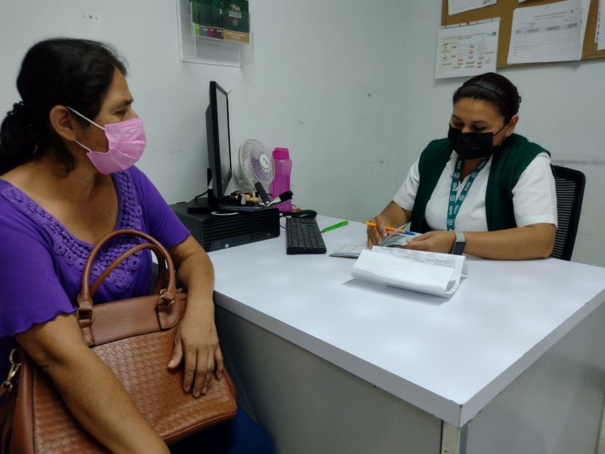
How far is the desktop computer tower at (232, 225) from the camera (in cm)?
139.6
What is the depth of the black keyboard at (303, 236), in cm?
142.0
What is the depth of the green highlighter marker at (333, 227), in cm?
166.9
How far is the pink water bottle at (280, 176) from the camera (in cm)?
202.3
